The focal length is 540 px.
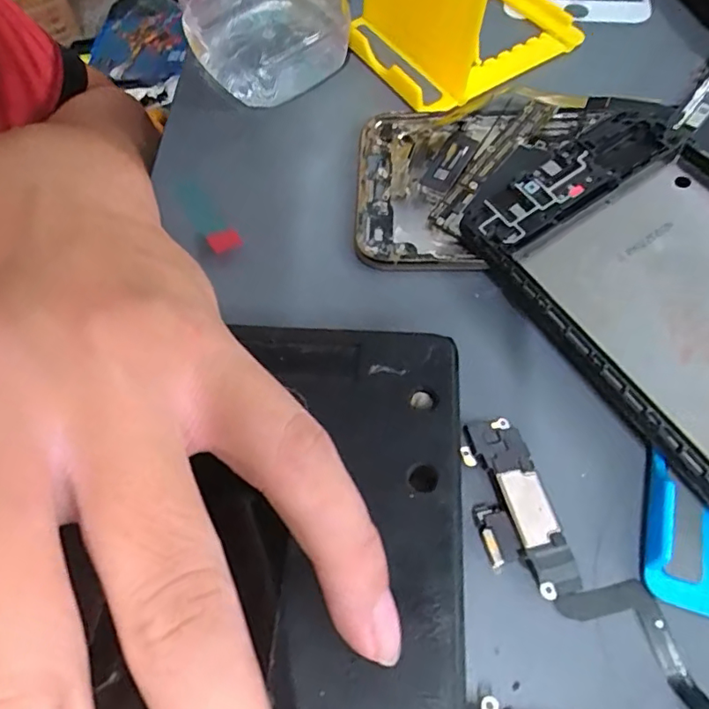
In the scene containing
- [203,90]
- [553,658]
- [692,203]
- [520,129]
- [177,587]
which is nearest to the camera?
[177,587]

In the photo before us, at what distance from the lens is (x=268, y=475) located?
10.7cm

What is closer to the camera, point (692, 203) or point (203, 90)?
point (692, 203)

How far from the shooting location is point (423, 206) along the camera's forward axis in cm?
18.9

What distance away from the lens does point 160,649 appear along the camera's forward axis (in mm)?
91

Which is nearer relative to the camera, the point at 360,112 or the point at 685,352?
the point at 685,352

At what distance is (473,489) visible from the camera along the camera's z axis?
14.7 cm

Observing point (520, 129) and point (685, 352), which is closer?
point (685, 352)

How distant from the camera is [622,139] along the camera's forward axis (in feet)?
0.57

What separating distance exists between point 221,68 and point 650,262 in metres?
0.18

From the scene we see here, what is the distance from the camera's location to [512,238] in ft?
0.55

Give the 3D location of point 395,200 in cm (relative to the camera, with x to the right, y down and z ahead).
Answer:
(1.5, -5.6, 19.2)

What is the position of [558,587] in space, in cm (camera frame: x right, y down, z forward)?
(4.8, 5.5, 13.6)

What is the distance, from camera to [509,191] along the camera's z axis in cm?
17.5

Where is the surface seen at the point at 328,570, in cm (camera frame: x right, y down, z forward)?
(-0.5, 4.2, 11.1)

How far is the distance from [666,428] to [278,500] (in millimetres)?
97

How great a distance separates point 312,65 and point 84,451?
0.19 metres

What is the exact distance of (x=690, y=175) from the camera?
0.547 ft

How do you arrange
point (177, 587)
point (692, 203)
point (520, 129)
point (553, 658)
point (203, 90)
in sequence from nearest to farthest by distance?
point (177, 587) → point (553, 658) → point (692, 203) → point (520, 129) → point (203, 90)

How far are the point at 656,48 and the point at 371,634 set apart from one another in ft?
0.82

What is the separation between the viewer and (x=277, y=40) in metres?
0.22

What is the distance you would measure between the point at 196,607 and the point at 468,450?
8.0 cm

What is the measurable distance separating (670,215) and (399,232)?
8.2 cm
